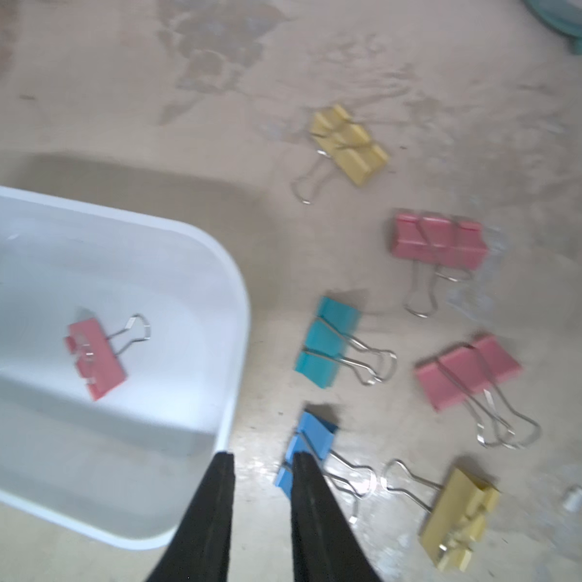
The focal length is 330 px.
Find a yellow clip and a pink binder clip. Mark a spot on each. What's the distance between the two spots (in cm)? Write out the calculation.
Yellow clip: at (457, 522), depth ≈ 19.8 cm
Pink binder clip: at (98, 364), depth ≈ 24.6 cm
Difference in the image plane ≈ 25.4 cm
Depth difference = 24.6 - 19.8 = 4.8 cm
Total distance = √(difference in the image plane² + depth difference²) = √(25.4² + 4.8²) = 25.8 cm
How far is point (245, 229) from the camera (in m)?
0.238
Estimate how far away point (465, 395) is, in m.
0.189
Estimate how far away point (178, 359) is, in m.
0.240
